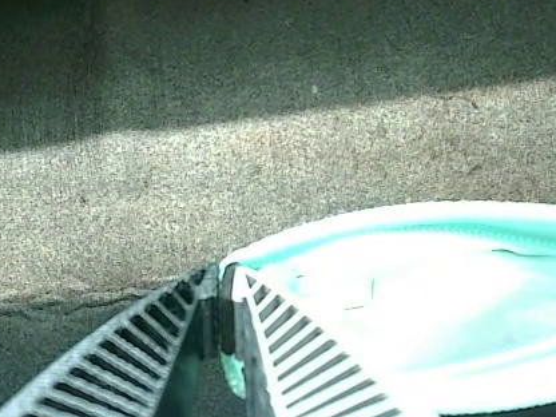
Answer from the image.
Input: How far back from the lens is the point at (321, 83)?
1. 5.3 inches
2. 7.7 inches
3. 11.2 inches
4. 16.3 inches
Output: 3
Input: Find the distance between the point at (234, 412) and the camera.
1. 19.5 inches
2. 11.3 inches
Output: 2
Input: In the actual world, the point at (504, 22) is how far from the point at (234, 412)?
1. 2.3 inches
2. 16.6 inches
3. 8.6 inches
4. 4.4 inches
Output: 3
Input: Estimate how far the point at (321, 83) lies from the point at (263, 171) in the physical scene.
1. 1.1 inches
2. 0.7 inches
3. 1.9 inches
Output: 3
